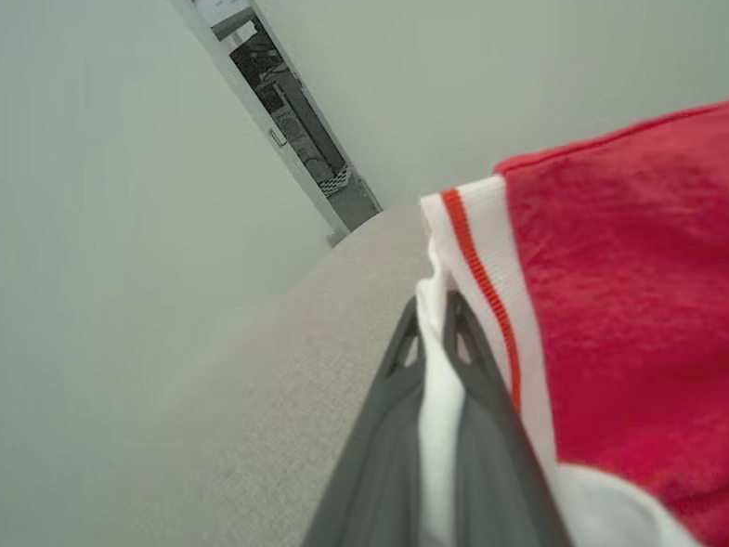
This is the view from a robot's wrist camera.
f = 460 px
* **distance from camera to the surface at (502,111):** 0.728 m.
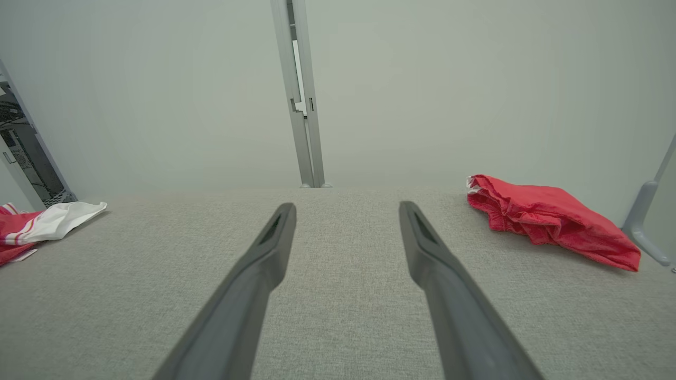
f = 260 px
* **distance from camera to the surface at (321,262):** 0.311 m.
